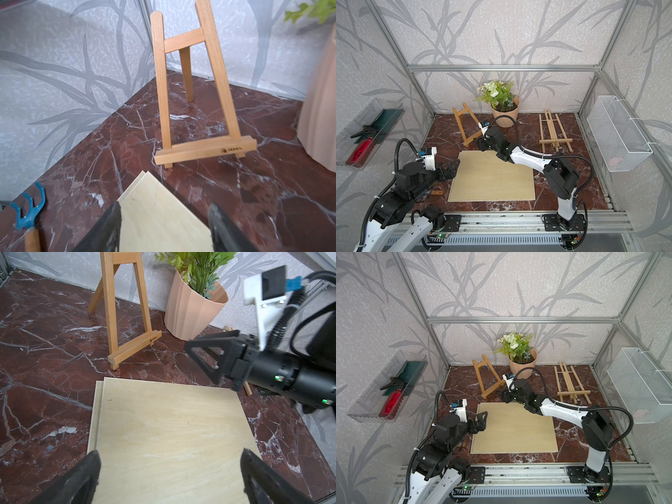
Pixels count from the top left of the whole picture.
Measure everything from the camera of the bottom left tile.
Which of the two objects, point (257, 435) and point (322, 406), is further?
point (257, 435)

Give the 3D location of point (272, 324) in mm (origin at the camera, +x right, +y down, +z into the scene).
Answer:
(137, -66, 184)

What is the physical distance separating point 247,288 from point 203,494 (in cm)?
38.3

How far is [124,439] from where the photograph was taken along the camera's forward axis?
1.028 feet

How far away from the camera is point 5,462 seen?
236 millimetres

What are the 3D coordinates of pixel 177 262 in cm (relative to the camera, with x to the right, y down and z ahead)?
(2.6, -29.8, 38.6)

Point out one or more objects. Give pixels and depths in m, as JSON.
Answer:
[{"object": "easel", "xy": [110, 312], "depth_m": 0.314}]

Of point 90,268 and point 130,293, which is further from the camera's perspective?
point 130,293

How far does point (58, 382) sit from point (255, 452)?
56.8 centimetres

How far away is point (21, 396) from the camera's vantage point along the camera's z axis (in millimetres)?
287

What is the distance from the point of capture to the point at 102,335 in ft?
1.43

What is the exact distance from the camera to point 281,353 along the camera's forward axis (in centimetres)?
19.3

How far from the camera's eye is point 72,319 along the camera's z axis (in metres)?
0.42

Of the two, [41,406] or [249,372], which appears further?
[41,406]

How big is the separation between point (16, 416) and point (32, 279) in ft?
1.34

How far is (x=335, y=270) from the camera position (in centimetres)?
59.4

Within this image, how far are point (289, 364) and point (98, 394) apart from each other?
1.205 feet

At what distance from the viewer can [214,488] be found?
335 millimetres
